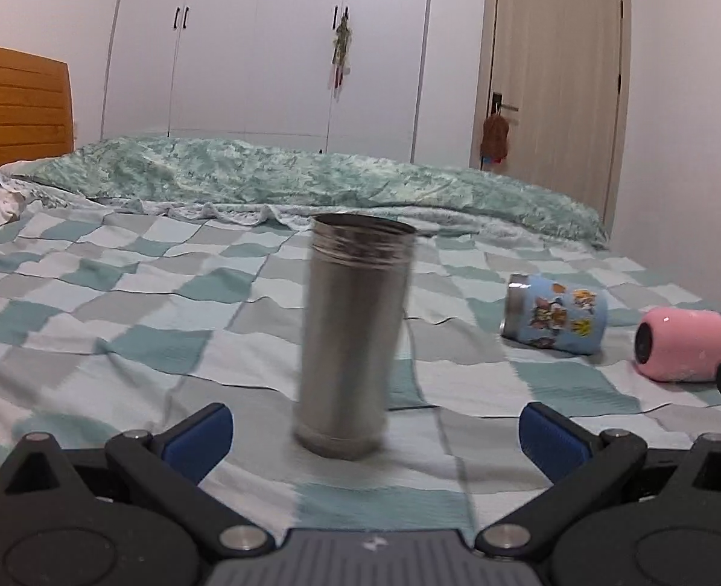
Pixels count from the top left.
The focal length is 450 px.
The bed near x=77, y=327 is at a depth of 0.41 m.
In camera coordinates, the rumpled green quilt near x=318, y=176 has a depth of 1.15 m.
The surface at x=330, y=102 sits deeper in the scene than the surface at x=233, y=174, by 0.95 m.
